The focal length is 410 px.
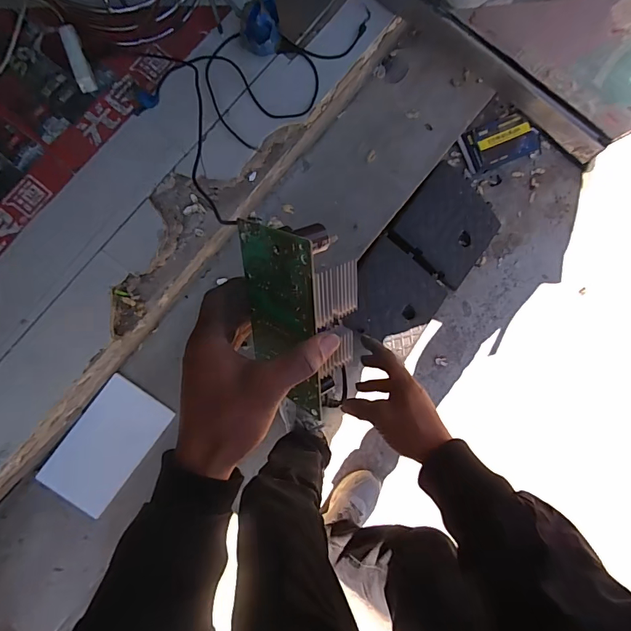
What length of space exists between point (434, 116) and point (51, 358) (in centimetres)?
103.9

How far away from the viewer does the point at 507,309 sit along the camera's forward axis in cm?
118.0

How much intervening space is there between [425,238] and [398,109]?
335 millimetres

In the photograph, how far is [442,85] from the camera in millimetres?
1024

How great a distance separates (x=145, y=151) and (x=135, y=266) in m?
0.236

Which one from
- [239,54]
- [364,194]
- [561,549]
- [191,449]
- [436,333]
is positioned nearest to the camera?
[191,449]

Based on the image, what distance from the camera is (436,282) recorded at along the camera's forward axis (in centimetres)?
113.4

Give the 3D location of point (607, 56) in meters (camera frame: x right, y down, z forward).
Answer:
(0.510, -0.451, 0.695)

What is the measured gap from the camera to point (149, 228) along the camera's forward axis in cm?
84.4

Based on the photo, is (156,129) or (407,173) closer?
(156,129)

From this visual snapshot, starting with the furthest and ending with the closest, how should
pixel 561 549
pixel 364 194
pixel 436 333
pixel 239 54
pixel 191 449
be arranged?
pixel 436 333 → pixel 364 194 → pixel 239 54 → pixel 561 549 → pixel 191 449

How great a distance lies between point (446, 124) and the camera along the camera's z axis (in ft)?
3.374

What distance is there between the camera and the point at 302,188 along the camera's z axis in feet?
3.343

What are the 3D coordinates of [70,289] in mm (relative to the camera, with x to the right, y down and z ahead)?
(-493, -53, 838)

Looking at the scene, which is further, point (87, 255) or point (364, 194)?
point (364, 194)

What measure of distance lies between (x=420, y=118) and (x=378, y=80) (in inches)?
5.67

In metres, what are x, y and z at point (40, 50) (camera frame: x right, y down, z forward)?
(-0.551, -0.531, 0.816)

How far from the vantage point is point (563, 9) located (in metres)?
0.694

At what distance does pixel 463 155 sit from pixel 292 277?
1027mm

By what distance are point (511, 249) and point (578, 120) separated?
40.9 centimetres

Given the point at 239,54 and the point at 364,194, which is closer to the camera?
the point at 239,54

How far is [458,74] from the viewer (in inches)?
40.37

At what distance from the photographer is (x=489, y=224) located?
3.705ft
